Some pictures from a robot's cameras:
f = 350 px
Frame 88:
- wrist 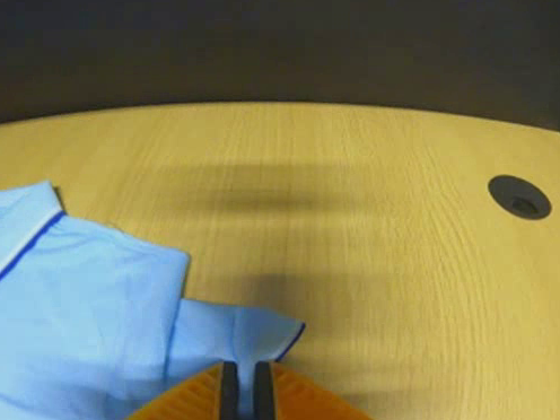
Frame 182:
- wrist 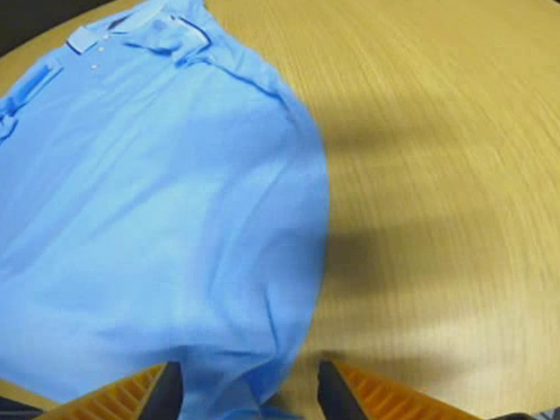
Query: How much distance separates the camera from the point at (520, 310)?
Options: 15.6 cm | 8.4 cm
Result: 15.6 cm
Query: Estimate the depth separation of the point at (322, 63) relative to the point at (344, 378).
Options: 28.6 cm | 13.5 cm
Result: 13.5 cm
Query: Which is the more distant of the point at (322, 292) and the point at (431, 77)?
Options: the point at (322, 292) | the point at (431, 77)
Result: the point at (431, 77)
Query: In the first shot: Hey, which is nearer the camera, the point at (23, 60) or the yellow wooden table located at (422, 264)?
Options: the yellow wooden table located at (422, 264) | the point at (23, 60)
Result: the yellow wooden table located at (422, 264)
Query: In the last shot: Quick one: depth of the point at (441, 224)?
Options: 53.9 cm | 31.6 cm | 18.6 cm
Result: 18.6 cm
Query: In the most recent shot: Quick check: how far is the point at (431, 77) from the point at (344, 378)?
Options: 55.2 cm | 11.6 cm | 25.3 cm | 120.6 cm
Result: 25.3 cm
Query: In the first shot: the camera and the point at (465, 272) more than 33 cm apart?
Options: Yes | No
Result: No
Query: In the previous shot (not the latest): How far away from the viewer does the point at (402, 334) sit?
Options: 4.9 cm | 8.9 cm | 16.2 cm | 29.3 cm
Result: 16.2 cm
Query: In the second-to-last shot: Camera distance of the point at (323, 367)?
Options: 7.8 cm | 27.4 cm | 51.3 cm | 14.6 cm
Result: 14.6 cm
